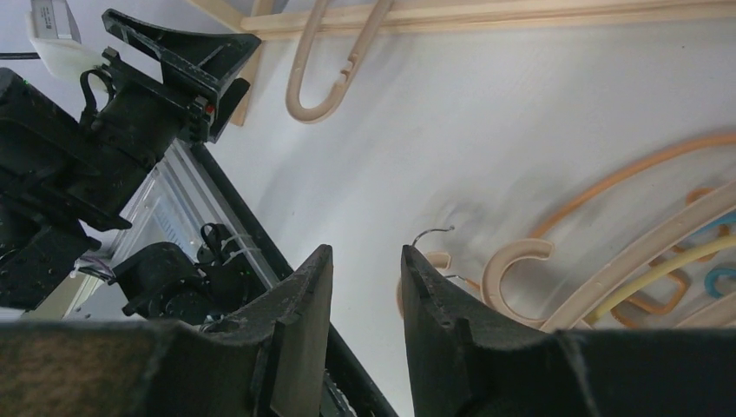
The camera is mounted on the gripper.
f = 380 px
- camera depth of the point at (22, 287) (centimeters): 28.0
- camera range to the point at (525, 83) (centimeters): 35.0
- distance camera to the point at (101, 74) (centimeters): 31.5
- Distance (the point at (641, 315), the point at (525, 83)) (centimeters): 21.9
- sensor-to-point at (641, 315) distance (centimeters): 28.2
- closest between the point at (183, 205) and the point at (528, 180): point at (528, 180)
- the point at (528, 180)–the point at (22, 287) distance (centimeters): 41.9
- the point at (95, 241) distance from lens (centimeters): 30.8
